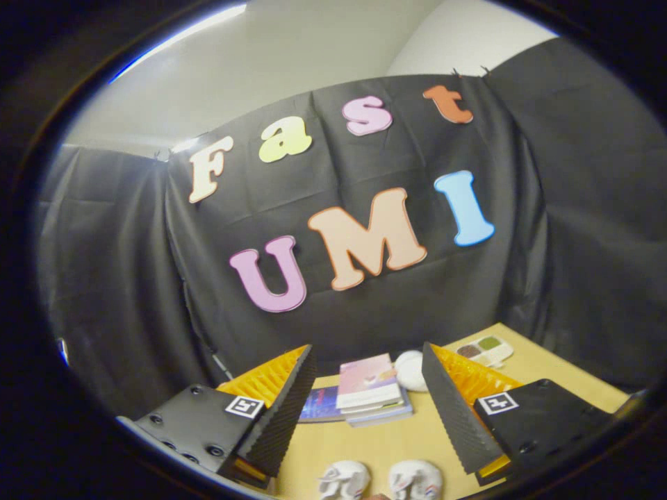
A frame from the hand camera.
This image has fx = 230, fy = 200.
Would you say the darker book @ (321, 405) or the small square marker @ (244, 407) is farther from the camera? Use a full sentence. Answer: Measured from the camera, the farther of the darker book @ (321, 405) and the small square marker @ (244, 407) is the darker book.
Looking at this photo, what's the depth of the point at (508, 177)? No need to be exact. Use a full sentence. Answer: The range from the camera to the point at (508, 177) is 0.66 m.
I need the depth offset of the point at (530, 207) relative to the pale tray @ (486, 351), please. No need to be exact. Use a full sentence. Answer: The depth offset of the point at (530, 207) relative to the pale tray @ (486, 351) is 0.14 m.
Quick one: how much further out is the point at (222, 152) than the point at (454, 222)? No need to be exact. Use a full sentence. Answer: The camera's distance to the point at (222, 152) is greater than its distance to the point at (454, 222) by 0.18 m.
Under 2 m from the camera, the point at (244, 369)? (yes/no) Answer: yes
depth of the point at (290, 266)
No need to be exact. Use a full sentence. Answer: The point at (290, 266) sits 0.88 m from the camera.
